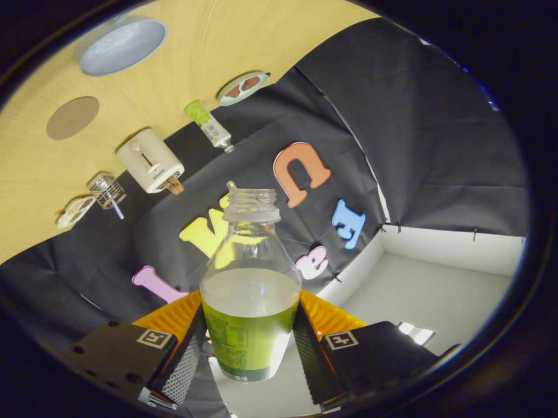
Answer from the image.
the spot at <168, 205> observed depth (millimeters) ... 675
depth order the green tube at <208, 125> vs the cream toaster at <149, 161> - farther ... green tube
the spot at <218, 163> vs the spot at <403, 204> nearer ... spot at <218, 163>
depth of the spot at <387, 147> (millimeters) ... 823
